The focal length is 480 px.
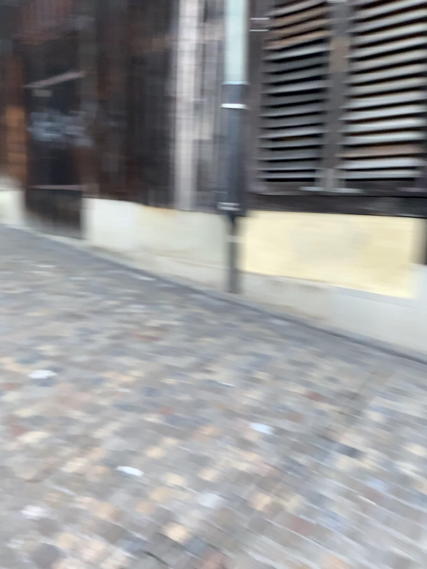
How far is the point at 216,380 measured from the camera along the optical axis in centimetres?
298

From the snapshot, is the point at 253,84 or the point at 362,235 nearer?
the point at 362,235

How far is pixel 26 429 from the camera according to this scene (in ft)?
7.49

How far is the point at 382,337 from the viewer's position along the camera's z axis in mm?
3805

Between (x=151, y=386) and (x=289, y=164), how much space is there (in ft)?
7.72

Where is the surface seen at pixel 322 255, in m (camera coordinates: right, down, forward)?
(0.94, -0.19, 4.09)

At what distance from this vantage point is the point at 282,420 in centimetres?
257

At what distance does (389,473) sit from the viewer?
85.7 inches

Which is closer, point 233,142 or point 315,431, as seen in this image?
point 315,431

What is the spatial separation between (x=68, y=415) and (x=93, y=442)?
0.27 m

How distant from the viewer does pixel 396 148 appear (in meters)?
3.54

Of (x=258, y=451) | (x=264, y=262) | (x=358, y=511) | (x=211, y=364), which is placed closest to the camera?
(x=358, y=511)

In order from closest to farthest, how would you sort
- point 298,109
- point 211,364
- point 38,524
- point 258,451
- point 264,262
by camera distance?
point 38,524 → point 258,451 → point 211,364 → point 298,109 → point 264,262

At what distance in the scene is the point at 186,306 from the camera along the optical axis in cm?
434

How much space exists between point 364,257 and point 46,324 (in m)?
2.53

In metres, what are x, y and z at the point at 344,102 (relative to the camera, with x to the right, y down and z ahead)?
(1.04, -1.39, 3.77)

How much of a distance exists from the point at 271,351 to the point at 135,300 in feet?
4.88

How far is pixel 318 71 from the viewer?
3951 millimetres

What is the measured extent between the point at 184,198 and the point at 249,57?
1.47 meters

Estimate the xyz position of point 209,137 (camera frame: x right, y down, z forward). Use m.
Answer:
(-0.04, -1.39, 4.73)

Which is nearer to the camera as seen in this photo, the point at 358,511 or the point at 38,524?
the point at 38,524

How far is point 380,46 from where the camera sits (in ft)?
11.7

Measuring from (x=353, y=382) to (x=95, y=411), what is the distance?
63.8 inches
